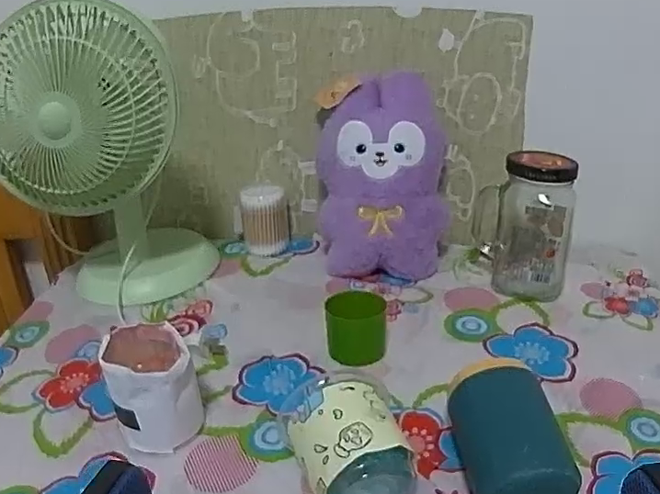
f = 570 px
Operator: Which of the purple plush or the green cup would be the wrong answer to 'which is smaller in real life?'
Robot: The purple plush.
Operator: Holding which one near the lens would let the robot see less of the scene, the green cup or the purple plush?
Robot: The purple plush.
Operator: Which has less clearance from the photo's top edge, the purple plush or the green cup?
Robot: The purple plush.
